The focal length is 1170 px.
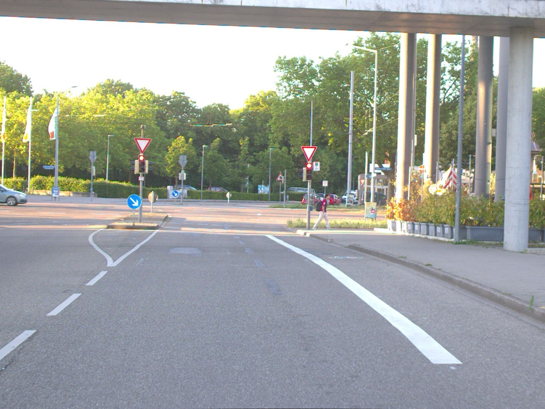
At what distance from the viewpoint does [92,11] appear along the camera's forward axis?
2894cm

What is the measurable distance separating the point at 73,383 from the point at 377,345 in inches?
134

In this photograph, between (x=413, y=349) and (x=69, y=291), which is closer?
(x=413, y=349)

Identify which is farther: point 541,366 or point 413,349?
point 413,349

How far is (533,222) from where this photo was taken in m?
28.9

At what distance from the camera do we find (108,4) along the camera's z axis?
27.7 m

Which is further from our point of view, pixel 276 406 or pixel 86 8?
pixel 86 8

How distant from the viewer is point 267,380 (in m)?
9.18

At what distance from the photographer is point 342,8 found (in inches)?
1062

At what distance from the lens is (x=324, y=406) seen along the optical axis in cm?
801

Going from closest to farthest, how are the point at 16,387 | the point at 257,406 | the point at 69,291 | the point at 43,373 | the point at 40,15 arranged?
the point at 257,406, the point at 16,387, the point at 43,373, the point at 69,291, the point at 40,15

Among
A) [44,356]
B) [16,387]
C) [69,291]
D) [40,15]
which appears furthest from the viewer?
[40,15]

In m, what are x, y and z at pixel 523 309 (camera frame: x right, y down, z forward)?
(3.10, 1.29, 14.41)

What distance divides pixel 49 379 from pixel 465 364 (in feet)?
11.4

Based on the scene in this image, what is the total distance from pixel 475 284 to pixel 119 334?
763 centimetres

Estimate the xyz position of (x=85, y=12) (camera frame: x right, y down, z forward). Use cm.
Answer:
(-466, -475, 2912)

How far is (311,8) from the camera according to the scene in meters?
27.1

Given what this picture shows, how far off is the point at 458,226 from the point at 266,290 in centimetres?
2007

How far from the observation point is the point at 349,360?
1018 cm

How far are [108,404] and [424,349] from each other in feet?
12.1

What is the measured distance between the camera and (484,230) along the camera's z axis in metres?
33.9

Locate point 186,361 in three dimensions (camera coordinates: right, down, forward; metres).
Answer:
(-0.73, 1.33, 9.98)

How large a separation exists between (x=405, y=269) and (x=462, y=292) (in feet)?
15.8
